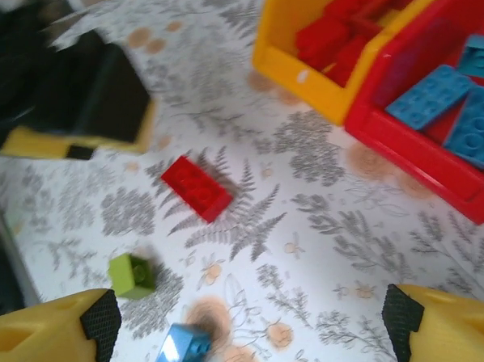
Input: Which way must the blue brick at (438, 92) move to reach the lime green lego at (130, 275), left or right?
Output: Left
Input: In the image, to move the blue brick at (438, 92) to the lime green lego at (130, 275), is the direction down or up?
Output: Down
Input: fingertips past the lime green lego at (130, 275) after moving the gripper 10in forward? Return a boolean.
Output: True
